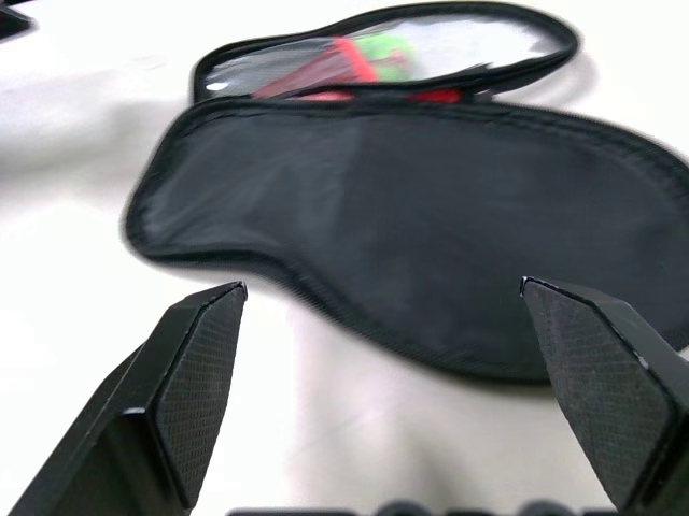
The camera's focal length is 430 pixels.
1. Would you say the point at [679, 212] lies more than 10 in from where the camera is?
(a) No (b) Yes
a
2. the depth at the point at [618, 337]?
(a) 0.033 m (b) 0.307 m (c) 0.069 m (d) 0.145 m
c
